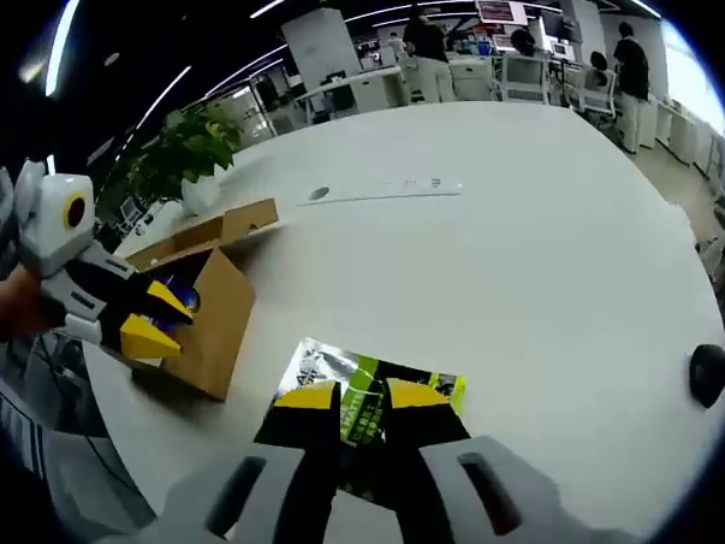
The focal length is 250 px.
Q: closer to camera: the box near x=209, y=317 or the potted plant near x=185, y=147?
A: The box
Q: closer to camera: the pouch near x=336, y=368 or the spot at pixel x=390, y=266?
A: The pouch near x=336, y=368
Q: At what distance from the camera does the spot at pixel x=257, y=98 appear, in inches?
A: About 182.3 inches
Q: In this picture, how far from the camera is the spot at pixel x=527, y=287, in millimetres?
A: About 213 millimetres
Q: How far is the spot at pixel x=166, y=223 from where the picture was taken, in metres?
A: About 0.774 metres
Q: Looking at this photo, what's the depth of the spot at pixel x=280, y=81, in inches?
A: About 173.0 inches
